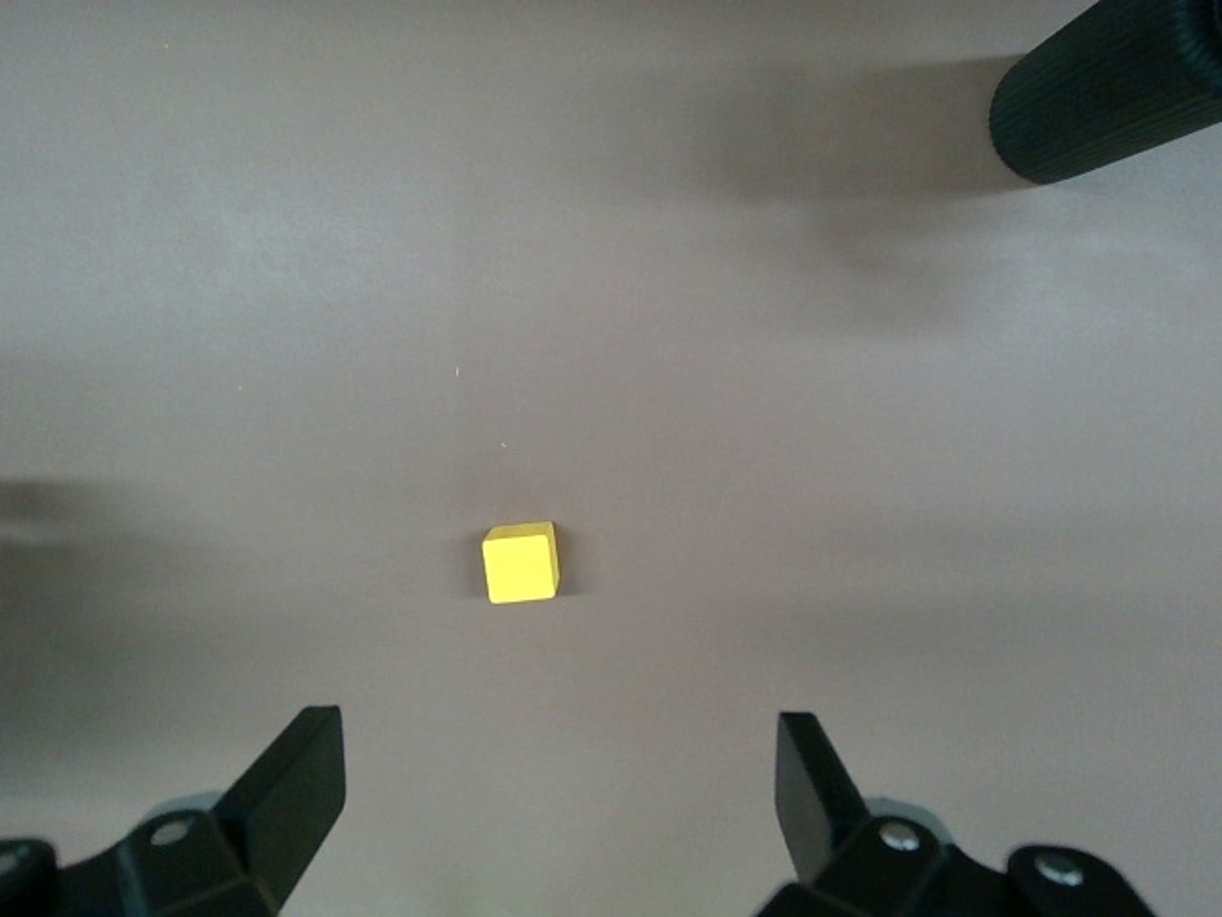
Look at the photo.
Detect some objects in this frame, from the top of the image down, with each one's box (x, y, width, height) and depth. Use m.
dark green ribbed cup: [989, 0, 233, 183]; 0.384 m
yellow cube: [483, 522, 76, 82]; 0.545 m

